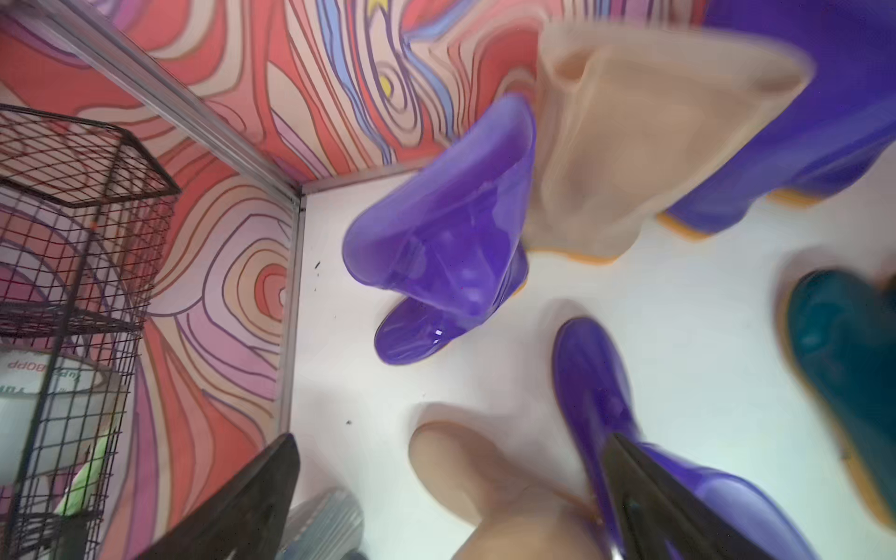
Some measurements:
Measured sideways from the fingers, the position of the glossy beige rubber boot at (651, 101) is 141mm right.
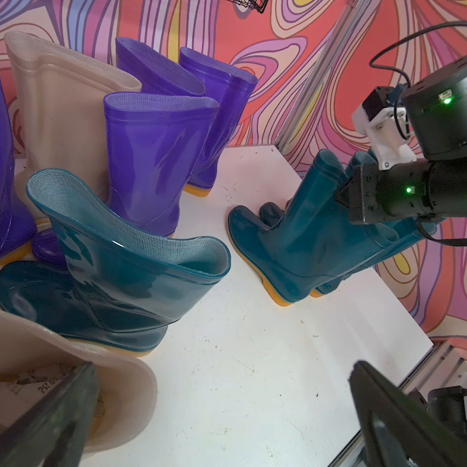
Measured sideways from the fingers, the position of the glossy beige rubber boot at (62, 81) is 206mm left.
